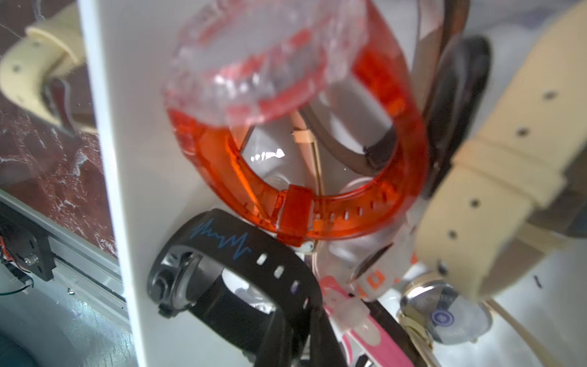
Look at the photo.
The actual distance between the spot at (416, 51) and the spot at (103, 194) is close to 0.238 m.
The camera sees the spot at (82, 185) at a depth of 0.214 m.
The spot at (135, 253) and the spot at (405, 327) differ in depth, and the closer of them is the spot at (135, 253).
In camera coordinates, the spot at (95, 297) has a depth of 0.279 m.
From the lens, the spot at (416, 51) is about 0.076 m away.
